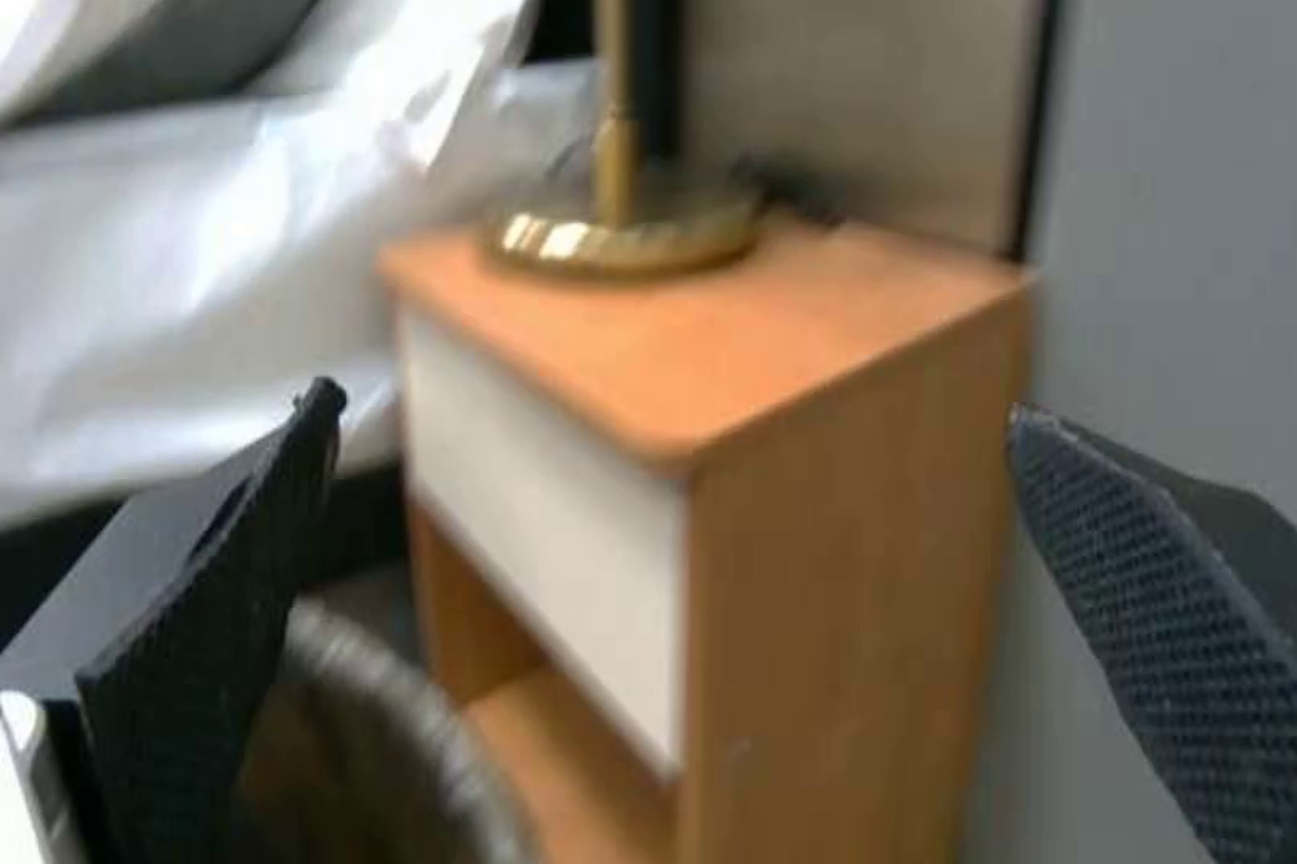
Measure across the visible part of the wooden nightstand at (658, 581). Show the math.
Physical size: about 50.8 cm
Endpoints: (416, 581), (996, 581)
Size in the image = 996 - 416 = 580 px
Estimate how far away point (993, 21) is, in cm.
52.3
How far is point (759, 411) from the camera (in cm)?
38.2
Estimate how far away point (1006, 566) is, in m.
0.595
